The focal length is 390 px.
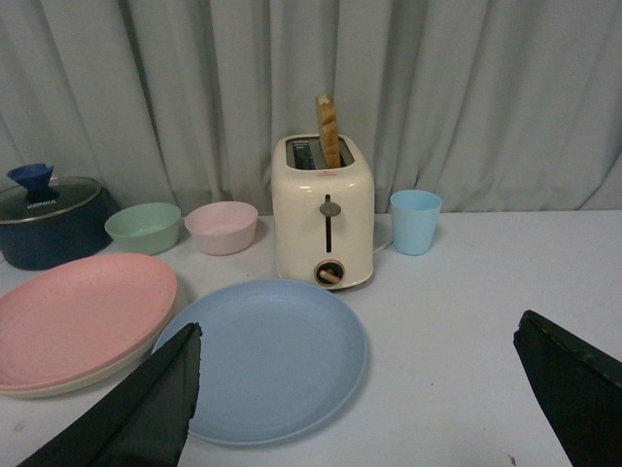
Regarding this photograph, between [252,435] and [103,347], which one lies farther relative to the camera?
[103,347]

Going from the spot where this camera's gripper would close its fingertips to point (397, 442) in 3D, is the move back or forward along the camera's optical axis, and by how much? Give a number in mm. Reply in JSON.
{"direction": "forward", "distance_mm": 242}

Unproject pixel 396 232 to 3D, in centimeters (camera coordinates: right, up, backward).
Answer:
(13.0, 1.0, -59.8)

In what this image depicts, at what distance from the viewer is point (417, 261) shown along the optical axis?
588 millimetres

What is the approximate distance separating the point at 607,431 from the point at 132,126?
675 millimetres

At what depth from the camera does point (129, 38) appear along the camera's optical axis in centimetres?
56.0

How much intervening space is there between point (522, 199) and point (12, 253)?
0.847 metres

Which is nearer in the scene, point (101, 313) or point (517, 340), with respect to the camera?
point (517, 340)

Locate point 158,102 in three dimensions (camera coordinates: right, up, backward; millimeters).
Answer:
(-239, 212, -601)

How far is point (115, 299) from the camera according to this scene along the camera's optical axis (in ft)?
1.687

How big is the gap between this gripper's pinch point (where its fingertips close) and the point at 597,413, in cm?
5.5

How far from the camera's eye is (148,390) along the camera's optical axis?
74 mm

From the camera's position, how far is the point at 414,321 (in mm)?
474

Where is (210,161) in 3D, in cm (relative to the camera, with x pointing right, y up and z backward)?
(-16.8, 12.6, -64.1)

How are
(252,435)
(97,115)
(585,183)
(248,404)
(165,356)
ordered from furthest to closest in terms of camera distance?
1. (585,183)
2. (97,115)
3. (248,404)
4. (252,435)
5. (165,356)

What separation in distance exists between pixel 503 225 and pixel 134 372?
705 millimetres

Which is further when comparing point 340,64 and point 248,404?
point 340,64

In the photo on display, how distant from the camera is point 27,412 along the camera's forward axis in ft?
1.243

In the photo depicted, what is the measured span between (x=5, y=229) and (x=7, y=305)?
13.3cm

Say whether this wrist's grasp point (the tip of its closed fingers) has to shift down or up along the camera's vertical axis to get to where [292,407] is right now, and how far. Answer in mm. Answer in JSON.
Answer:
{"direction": "down", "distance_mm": 138}

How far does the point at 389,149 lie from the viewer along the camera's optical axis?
644 millimetres

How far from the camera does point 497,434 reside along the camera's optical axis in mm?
347

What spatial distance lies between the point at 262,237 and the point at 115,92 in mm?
316

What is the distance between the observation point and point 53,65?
0.569m

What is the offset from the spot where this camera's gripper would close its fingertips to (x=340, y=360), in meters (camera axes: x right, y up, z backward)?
(0.023, -0.108, -0.313)

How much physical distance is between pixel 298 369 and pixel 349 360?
2.13 inches

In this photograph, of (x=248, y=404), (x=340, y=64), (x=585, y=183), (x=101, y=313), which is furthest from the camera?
(x=585, y=183)
